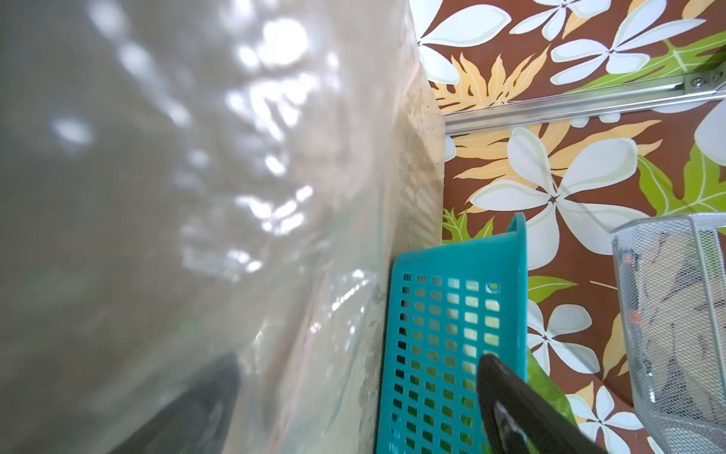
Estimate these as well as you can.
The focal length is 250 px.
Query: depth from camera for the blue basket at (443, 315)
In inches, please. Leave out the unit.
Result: 7.8
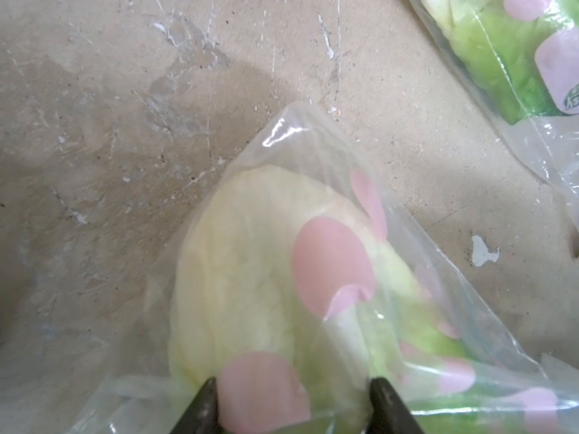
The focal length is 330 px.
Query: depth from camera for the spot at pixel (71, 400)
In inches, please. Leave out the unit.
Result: 5.1
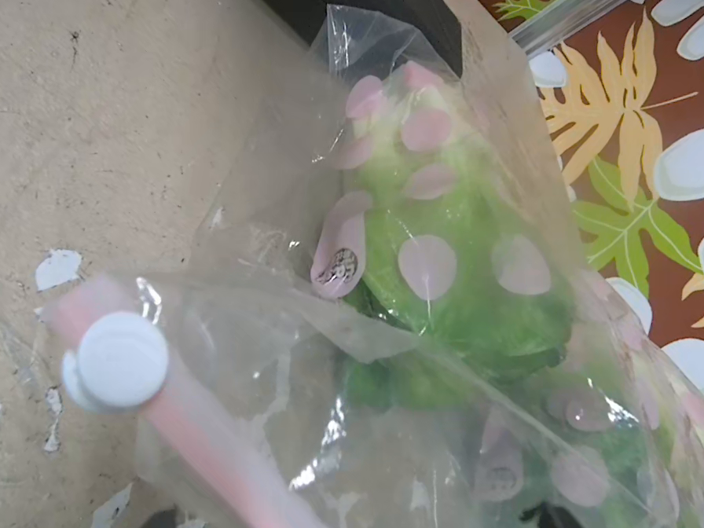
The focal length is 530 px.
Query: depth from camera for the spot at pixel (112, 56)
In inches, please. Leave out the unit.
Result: 9.0
